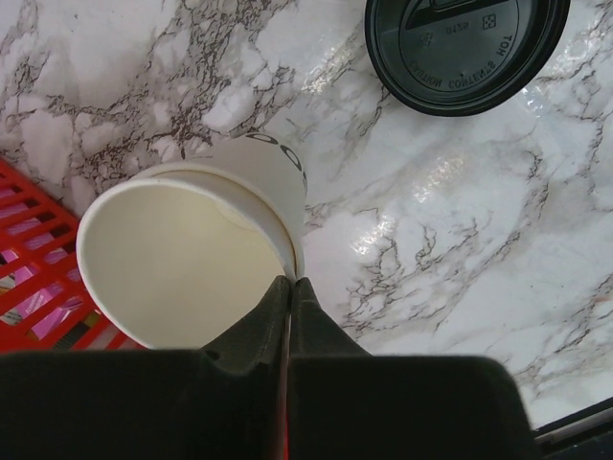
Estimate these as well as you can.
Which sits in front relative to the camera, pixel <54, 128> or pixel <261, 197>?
pixel <261, 197>
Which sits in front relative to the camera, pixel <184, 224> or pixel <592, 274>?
pixel <184, 224>
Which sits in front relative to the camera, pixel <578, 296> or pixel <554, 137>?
pixel <554, 137>
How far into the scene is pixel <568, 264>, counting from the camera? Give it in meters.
0.255 meters
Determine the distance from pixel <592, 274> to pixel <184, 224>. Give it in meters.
0.269 meters
